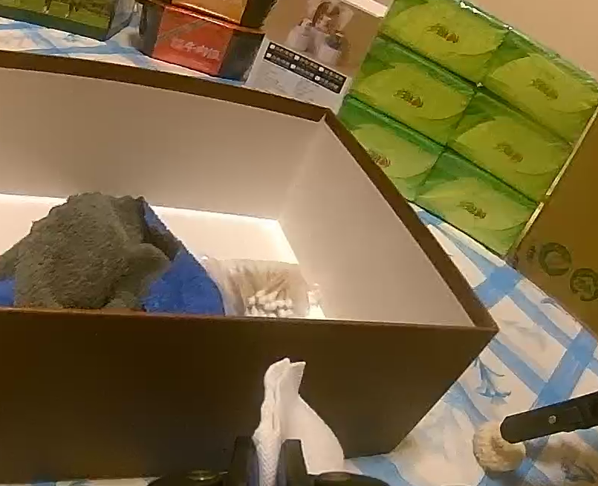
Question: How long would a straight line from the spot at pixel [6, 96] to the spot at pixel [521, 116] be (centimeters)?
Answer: 52 cm

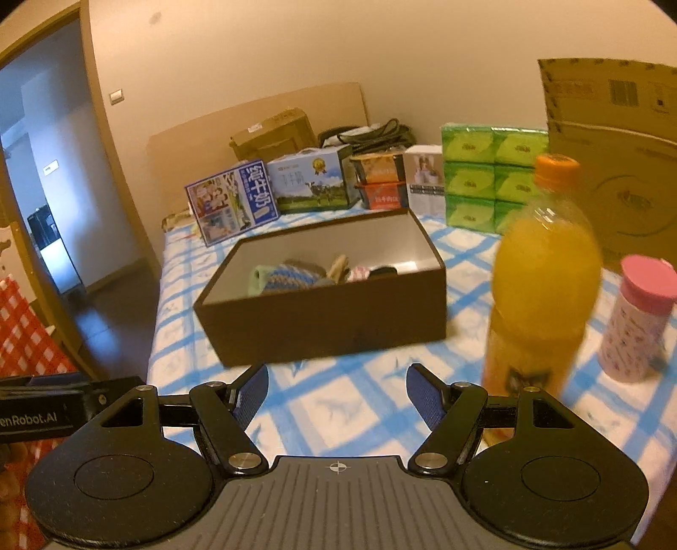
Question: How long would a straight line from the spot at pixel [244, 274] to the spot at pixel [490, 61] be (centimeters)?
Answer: 123 cm

